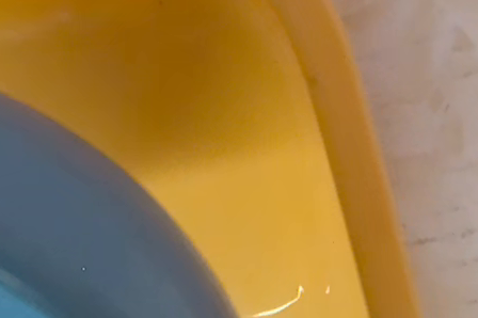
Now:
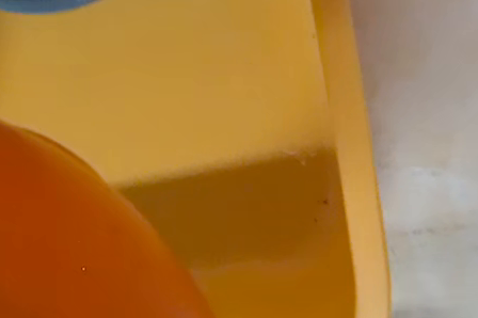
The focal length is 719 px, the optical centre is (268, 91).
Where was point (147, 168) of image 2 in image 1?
out of view
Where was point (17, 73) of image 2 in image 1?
out of view
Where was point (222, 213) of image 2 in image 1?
out of view
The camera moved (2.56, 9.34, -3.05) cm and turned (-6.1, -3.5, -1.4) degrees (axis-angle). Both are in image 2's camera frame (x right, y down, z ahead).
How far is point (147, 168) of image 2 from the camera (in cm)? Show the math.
Same point in image 1: out of view, so can't triangulate
Depth ≈ 25.2 cm
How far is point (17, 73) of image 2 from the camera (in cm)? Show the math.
Same point in image 1: out of view, so can't triangulate
Depth ≈ 25.8 cm
